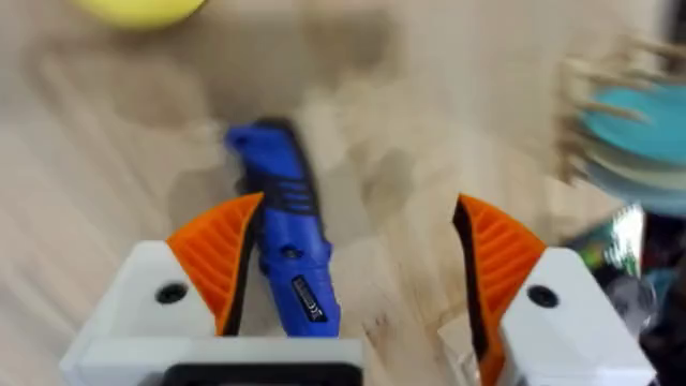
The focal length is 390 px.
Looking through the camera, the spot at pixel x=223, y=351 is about 10 centimeters away.
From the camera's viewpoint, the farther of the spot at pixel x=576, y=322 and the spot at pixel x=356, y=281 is the spot at pixel x=356, y=281.
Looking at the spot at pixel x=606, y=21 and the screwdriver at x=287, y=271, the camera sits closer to the screwdriver at x=287, y=271.
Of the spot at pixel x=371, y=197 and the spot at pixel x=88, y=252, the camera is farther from the spot at pixel x=371, y=197.
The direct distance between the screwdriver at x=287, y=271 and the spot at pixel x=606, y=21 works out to 34 centimeters.
